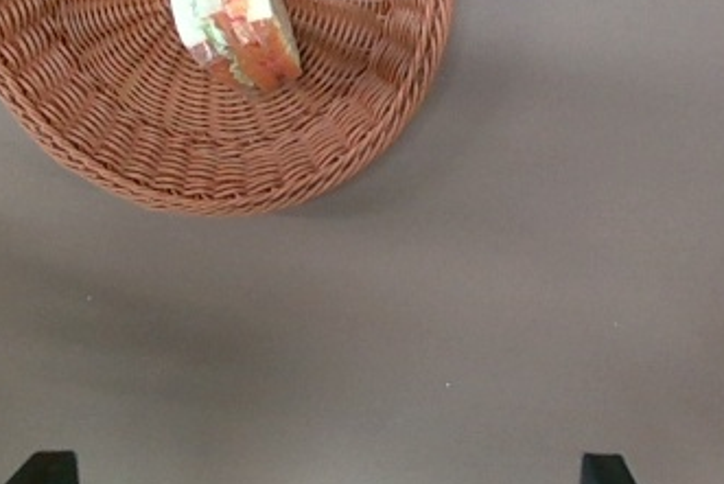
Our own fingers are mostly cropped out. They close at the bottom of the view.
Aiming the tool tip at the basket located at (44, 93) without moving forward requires 21.0 centimeters to the left and 5.3 centimeters up.
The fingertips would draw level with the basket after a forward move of 38.6 centimeters.
